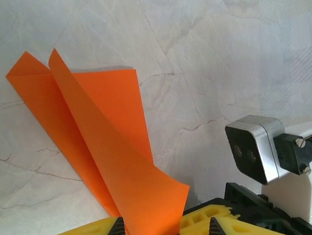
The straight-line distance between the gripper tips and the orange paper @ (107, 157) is 0.053m.
